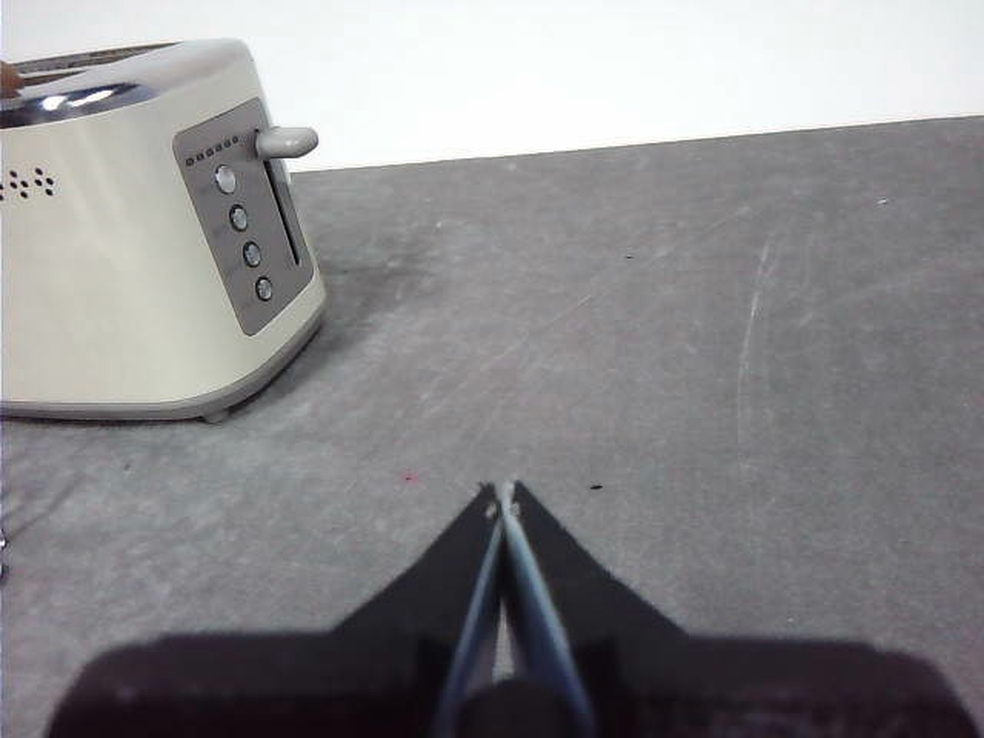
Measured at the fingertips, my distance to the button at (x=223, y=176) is 30.1 cm.
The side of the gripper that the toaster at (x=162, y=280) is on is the left.
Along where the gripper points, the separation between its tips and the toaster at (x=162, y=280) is 22.7 cm.
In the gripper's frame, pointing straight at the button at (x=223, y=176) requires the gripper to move up.
